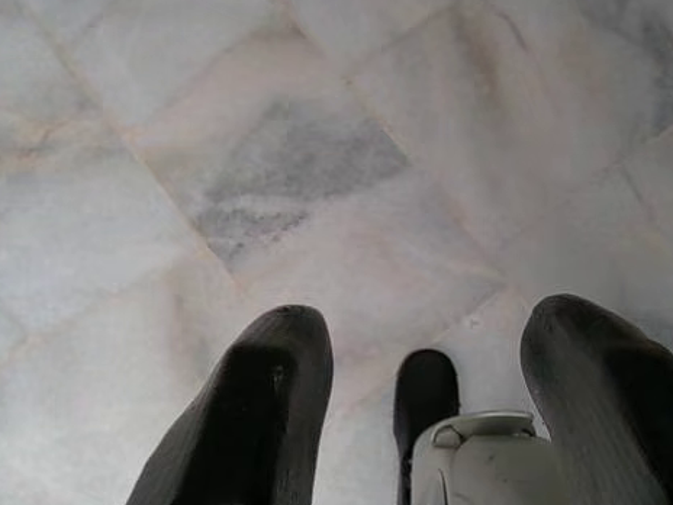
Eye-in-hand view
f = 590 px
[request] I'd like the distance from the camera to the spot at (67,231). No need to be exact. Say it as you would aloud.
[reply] Seventy-three centimetres
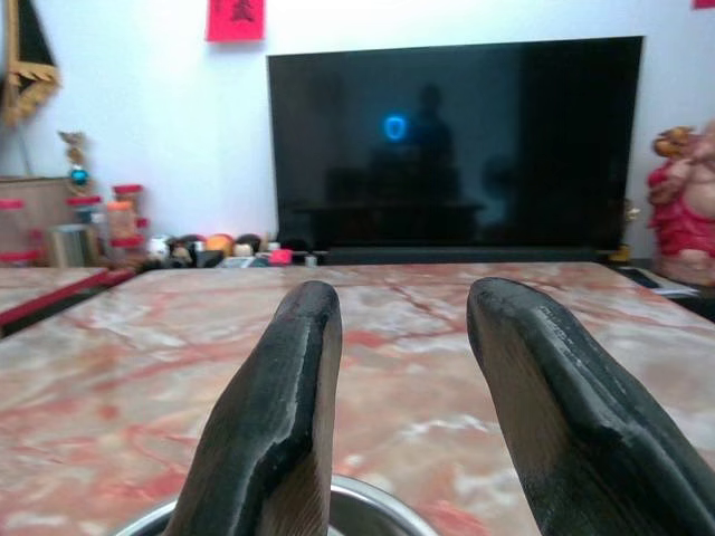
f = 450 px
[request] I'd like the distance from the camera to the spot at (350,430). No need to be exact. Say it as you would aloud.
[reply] Thirty-five centimetres
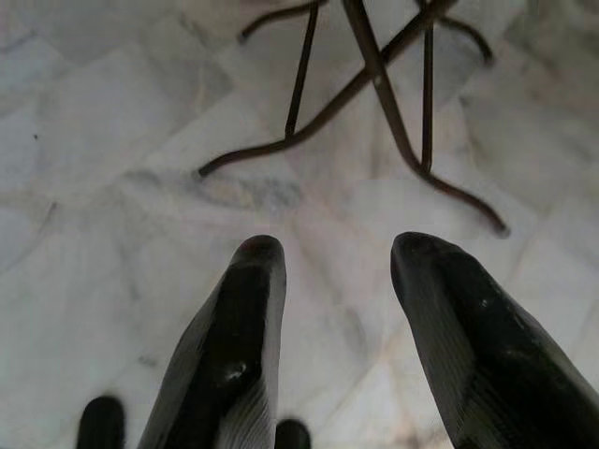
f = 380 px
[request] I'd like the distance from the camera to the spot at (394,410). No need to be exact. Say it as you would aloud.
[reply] Sixty-two centimetres
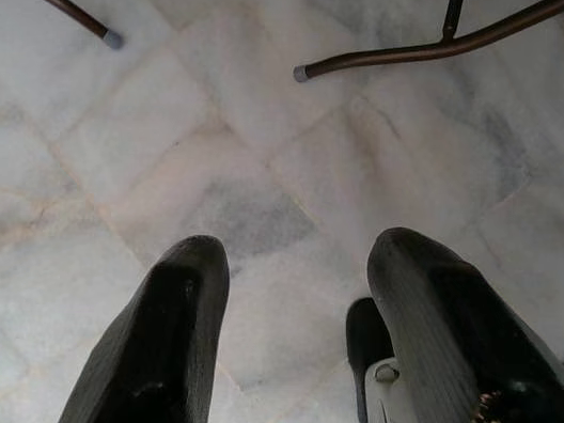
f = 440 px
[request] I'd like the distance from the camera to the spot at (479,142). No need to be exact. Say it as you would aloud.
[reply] Seventy-two centimetres
